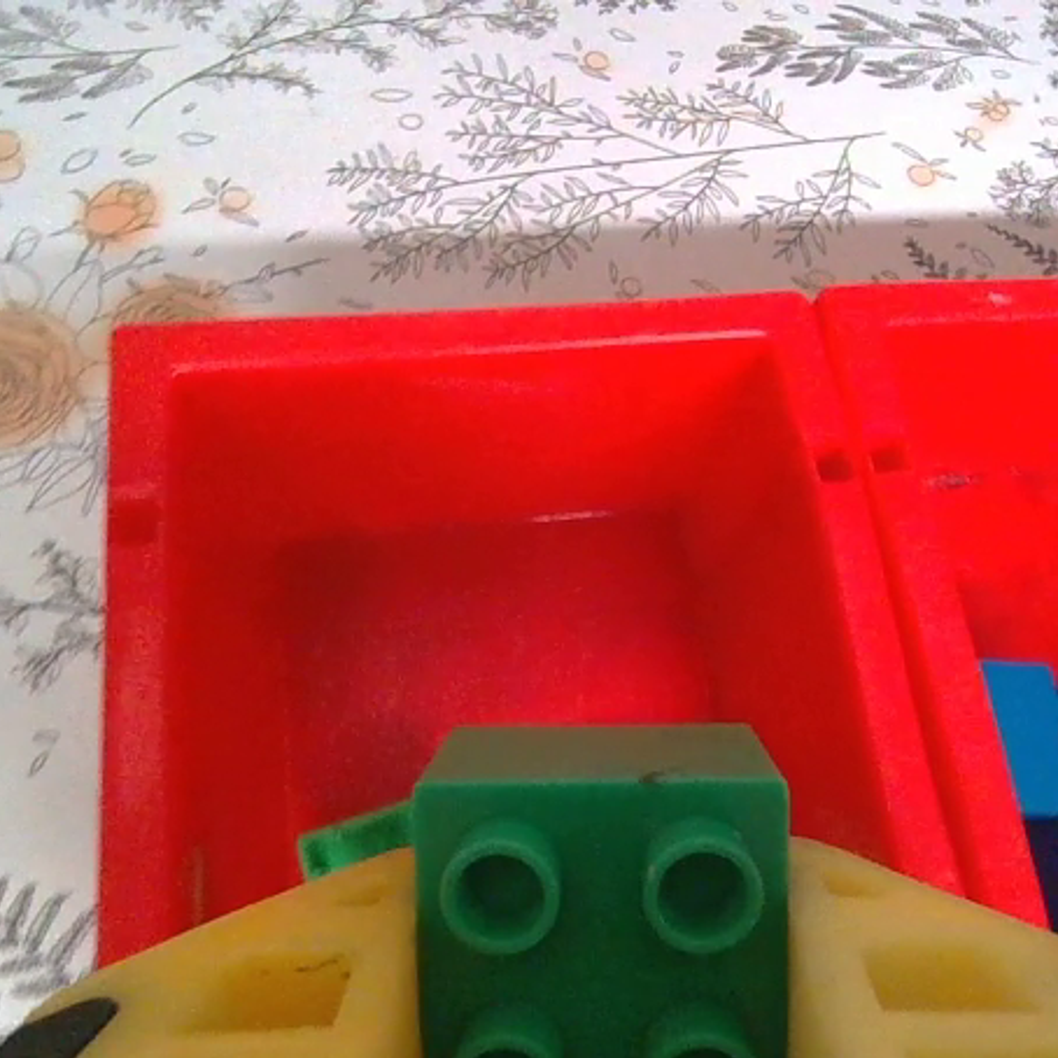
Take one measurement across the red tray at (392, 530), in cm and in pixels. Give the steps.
Physical size ≈ 11.8 cm
Opposite edges: (107, 646), (883, 580)
Apparent size = sqrt((883 - 107)^2 + (646 - 580)^2) = 779 px
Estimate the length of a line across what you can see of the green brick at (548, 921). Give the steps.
Physical size ≈ 3.0 cm
Opposite edges: (418, 921), (786, 921)
Apparent size = 786 - 418 = 368 px
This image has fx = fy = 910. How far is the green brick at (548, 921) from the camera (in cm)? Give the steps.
Distance from the camera = focal length * physical size / apparent size = 910 * 3.0 / 368 = 7.4 cm
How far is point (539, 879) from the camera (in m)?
0.07
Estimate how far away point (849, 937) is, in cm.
7.1
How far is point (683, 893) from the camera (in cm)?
7.3
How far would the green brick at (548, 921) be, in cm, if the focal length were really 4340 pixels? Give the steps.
Distance from the camera = focal length * physical size / apparent size = 4340 * 3.0 / 368 = 35.4 cm
